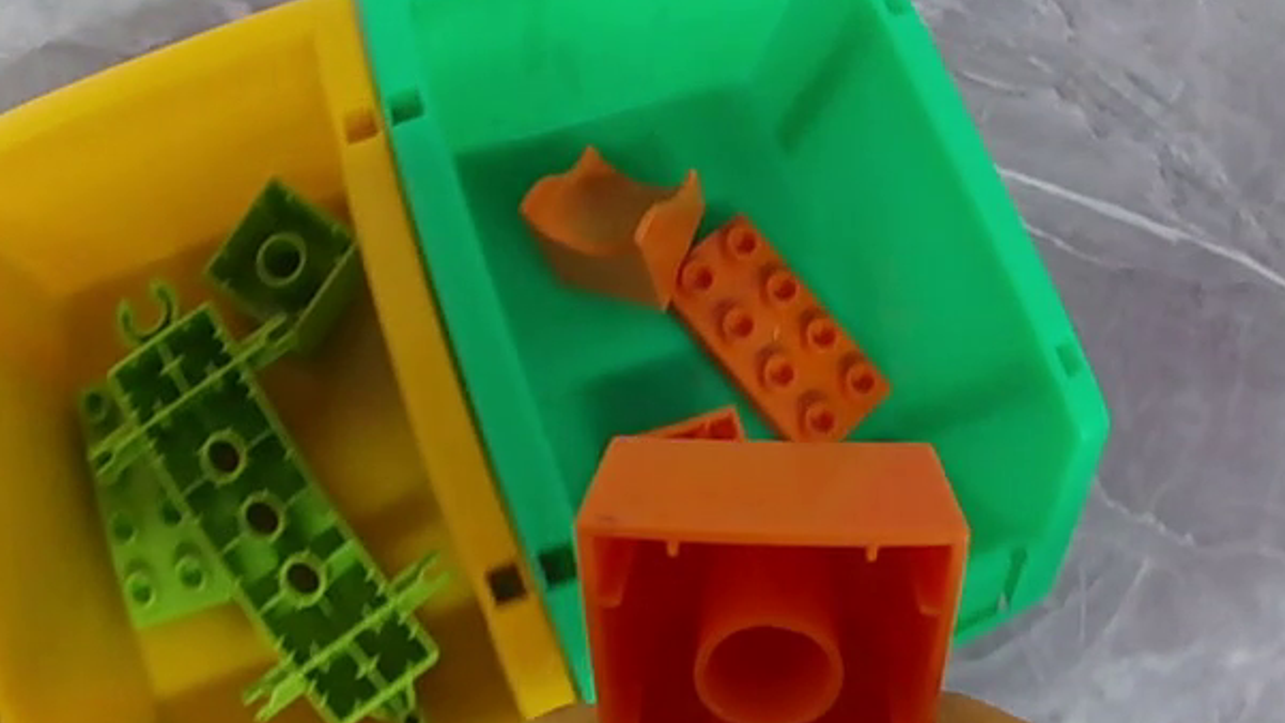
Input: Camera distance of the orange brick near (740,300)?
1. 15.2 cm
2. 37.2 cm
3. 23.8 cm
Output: 3.
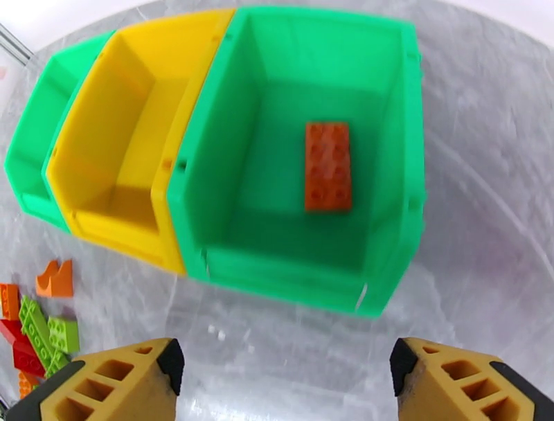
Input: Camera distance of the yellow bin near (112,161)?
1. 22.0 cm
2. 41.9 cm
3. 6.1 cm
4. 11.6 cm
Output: 1.
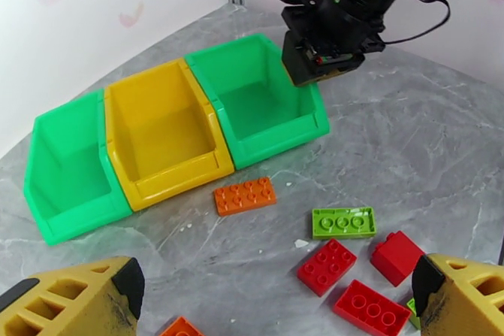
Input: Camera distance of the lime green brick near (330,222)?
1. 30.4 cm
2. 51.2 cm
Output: 1.
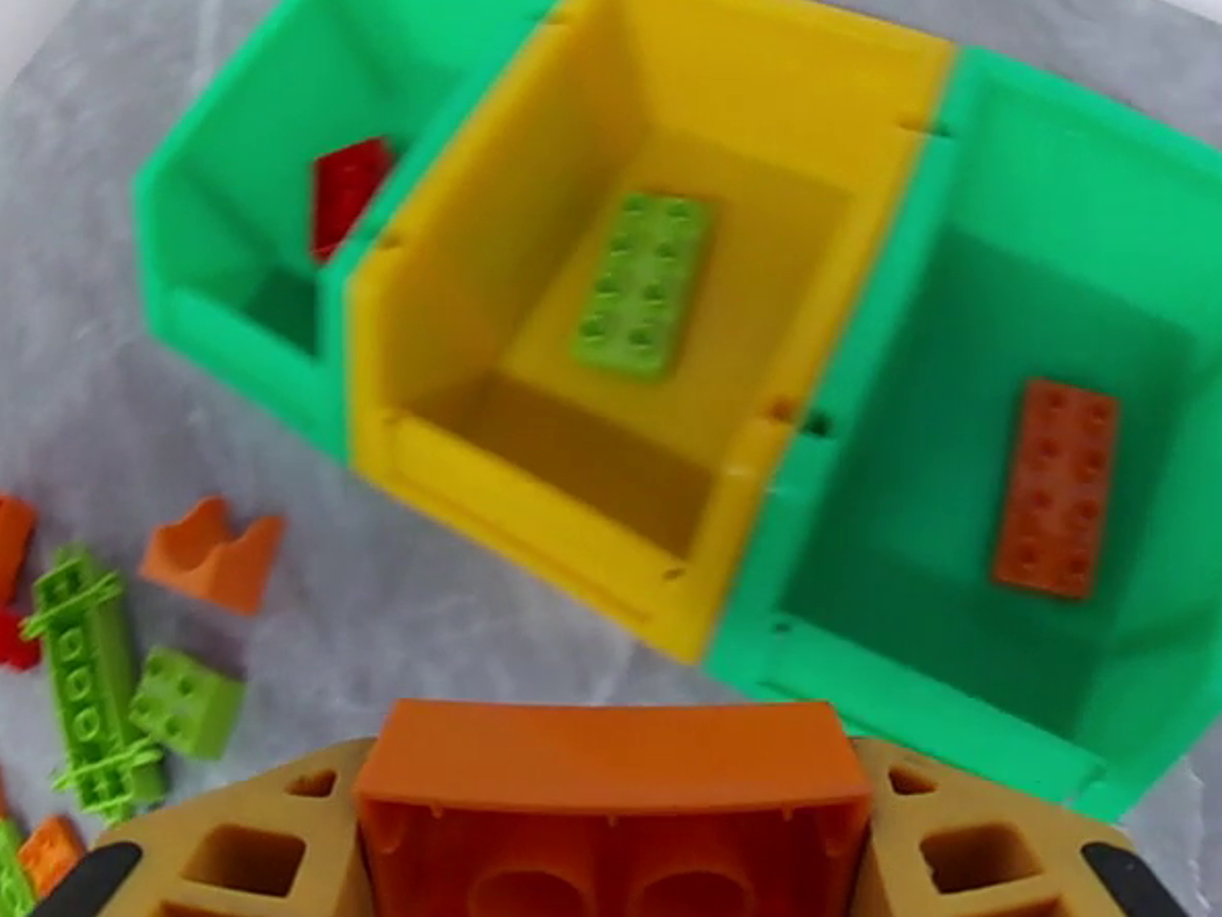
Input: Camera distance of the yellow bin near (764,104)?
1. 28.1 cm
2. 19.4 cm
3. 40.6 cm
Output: 1.
